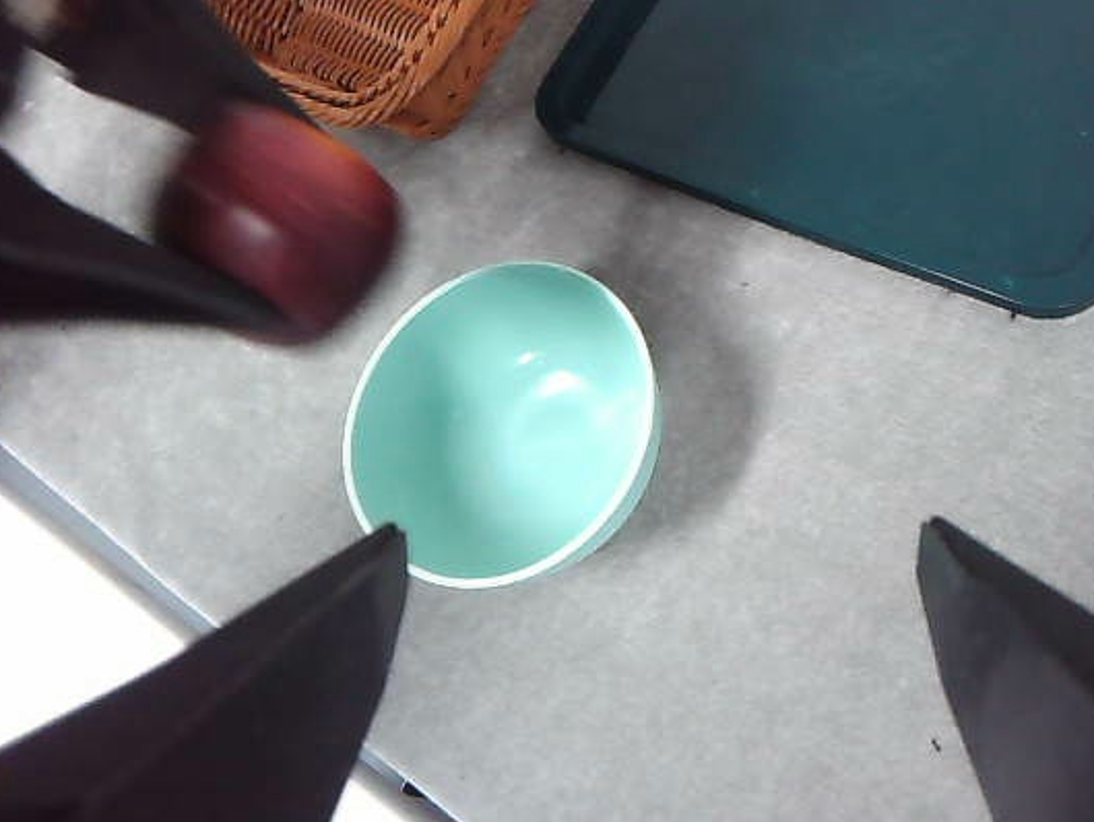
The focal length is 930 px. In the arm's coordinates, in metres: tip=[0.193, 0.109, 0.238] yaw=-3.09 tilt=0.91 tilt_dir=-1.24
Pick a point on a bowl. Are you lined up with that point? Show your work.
Bowl: at (504, 420)
Spot straight below the gripper: (884, 714)
Error right in the picture ≈ -0.136 m
Error up in the picture ≈ 0.112 m
Picture right, in the arm's axes = (cos(yaw), sin(yaw)) = (cos(-3.09), sin(-3.09)) = (-0.999, -0.052)
Picture up, in the arm's axes = (-sin(yaw), cos(yaw)) = (0.052, -0.999)
Move = error right · picture right + error up · picture up = -0.136 · (-0.999, -0.052) + 0.112 · (0.052, -0.999) = (0.142, -0.105) m
New position = tip + move = (0.193, 0.109) + (0.142, -0.105) = (0.335, 0.004) m
Length of the move = √(0.142² + (-0.105)²) = 0.177 m
Lined up (within 0.02 m)? 0.177 ≥ 0.02, so no
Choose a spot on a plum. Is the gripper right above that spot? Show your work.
Plum: at (287, 228)
Spot straight below the gripper: (884, 714)
Error right in the picture ≈ -0.095 m
Error up in the picture ≈ 0.084 m
Picture right, in the arm's axes = (cos(yaw), sin(yaw)) = (cos(-3.09), sin(-3.09)) = (-0.999, -0.052)
Picture up, in the arm's axes = (-sin(yaw), cos(yaw)) = (0.052, -0.999)
Move = error right · picture right + error up · picture up = -0.095 · (-0.999, -0.052) + 0.084 · (0.052, -0.999) = (0.099, -0.079) m
New position = tip + move = (0.193, 0.109) + (0.099, -0.079) = (0.292, 0.030) m
Length of the move = √(0.099² + (-0.079)²) = 0.127 m
Lined up (within 0.02 m)? 0.127 ≥ 0.02, so no
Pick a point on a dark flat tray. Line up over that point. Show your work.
Dark flat tray: at (896, 85)
Spot straight below the gripper: (884, 714)
Error right in the picture ≈ 0.034 m
Error up in the picture ≈ 0.243 m
Picture right, in the arm's axes = (cos(yaw), sin(yaw)) = (cos(-3.09), sin(-3.09)) = (-0.999, -0.052)
Picture up, in the arm's axes = (-sin(yaw), cos(yaw)) = (0.052, -0.999)
Move = error right · picture right + error up · picture up = 0.034 · (-0.999, -0.052) + 0.243 · (0.052, -0.999) = (-0.021, -0.245) m
New position = tip + move = (0.193, 0.109) + (-0.021, -0.245) = (0.172, -0.136) m
Length of the move = √((-0.021)² + (-0.245)²) = 0.246 m
Lined up before moving (within 0.02 m)? 0.246 ≥ 0.02, so no
